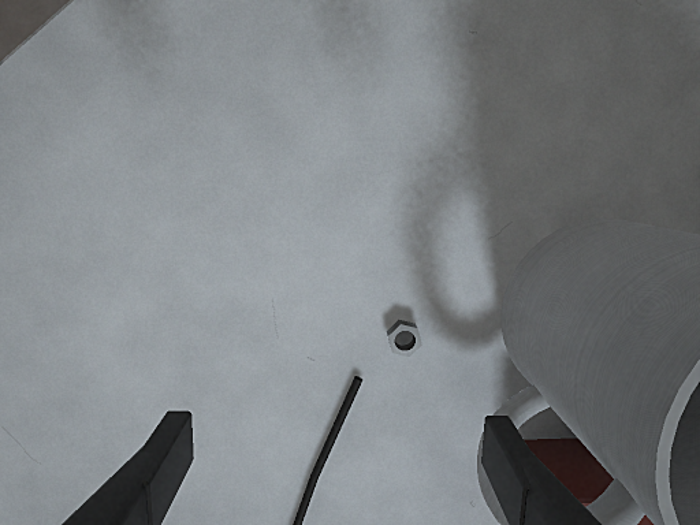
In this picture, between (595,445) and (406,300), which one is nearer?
(595,445)

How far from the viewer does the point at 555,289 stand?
0.174 meters

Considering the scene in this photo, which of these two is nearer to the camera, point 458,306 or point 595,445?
point 595,445

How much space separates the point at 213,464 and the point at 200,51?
0.569ft

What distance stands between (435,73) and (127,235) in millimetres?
138

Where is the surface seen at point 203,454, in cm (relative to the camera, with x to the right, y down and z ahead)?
(-6.5, 8.5, 22.4)

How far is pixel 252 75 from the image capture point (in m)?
0.195

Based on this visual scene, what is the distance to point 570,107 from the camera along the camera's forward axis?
0.200m

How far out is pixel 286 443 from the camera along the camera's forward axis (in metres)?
0.224

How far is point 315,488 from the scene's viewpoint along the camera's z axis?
22.9 centimetres

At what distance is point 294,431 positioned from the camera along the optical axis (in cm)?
22.3

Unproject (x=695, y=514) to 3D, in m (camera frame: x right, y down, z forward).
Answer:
(0.100, 0.073, 0.146)

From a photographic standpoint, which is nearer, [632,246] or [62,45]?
[632,246]

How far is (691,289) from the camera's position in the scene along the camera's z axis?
0.402ft

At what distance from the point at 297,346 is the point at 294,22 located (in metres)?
0.129

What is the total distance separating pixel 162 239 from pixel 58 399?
0.279ft

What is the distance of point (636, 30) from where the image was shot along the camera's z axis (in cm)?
19.5
